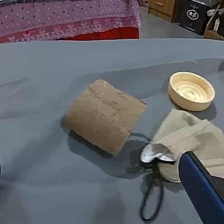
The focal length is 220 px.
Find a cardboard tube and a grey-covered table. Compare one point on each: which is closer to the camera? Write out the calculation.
Cardboard tube: pixel (104, 121), depth ~ 17.9 cm
Grey-covered table: pixel (53, 67), depth ~ 29.0 cm
Compare the depths: 17.9 < 29.0
Closer: cardboard tube
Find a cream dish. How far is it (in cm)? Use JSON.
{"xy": [190, 91], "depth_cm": 25.8}
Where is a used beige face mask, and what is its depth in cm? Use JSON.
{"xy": [193, 142], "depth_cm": 17.5}
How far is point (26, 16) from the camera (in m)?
0.927
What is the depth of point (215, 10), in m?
1.758
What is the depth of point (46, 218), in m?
0.139
